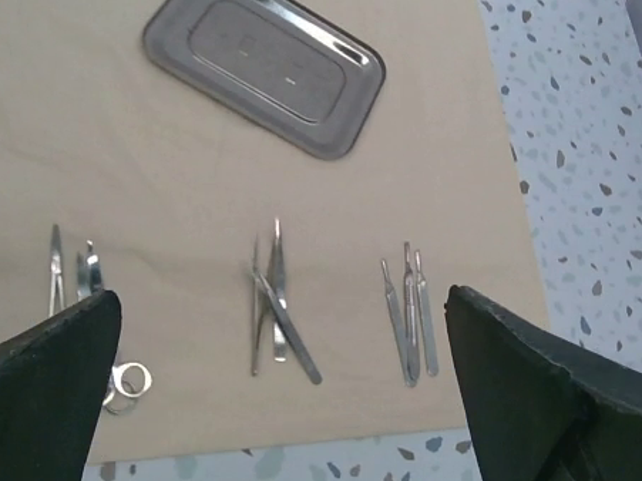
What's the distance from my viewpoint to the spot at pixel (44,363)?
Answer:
10.6cm.
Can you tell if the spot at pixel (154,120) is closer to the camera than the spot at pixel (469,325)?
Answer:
No.
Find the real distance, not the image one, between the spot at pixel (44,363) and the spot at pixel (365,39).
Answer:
61.1cm.
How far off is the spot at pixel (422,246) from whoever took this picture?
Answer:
58.8cm.
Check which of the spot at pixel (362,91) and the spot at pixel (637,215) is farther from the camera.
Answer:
The spot at pixel (637,215).
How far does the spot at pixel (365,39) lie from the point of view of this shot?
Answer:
64.7cm.
